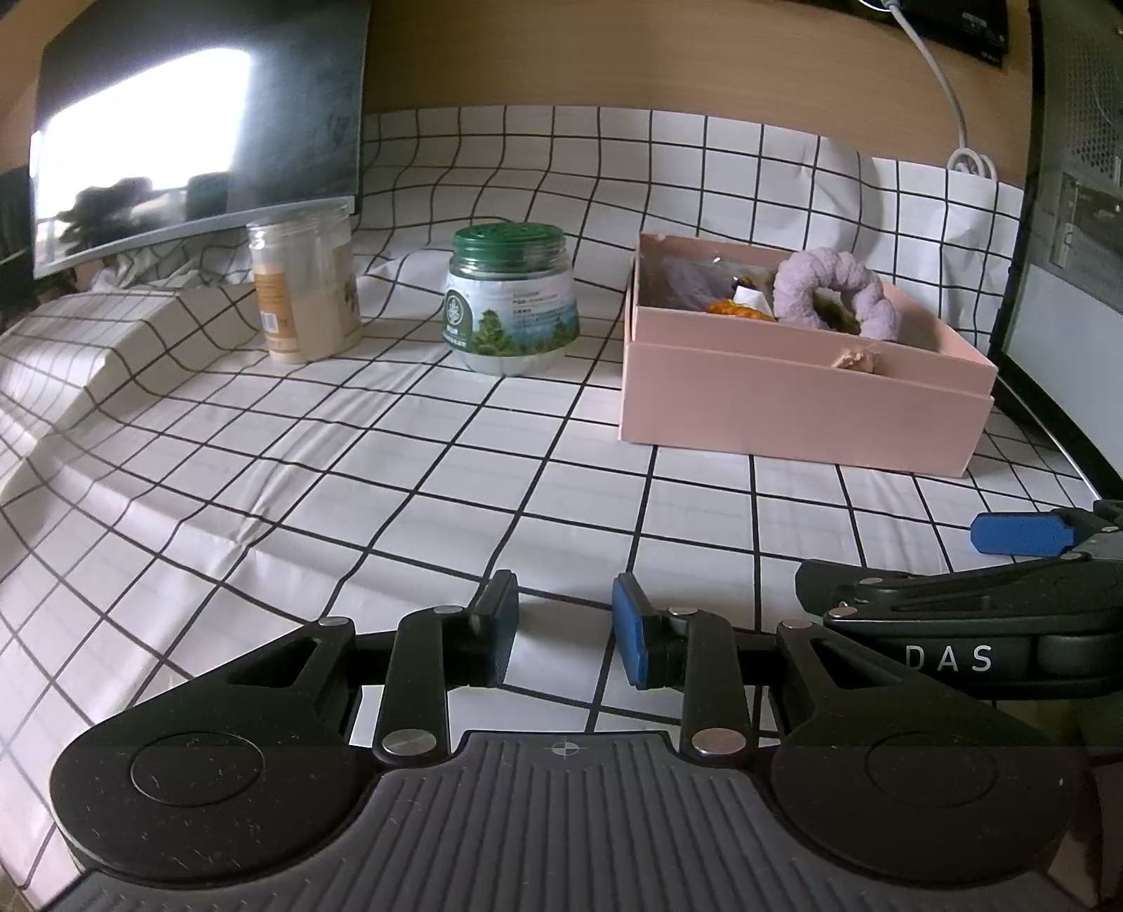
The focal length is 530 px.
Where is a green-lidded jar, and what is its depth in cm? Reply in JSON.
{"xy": [509, 292], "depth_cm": 28.2}
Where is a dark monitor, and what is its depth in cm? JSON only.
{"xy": [181, 118], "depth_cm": 33.9}
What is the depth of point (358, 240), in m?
0.452
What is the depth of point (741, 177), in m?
0.386
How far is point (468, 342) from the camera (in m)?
0.298
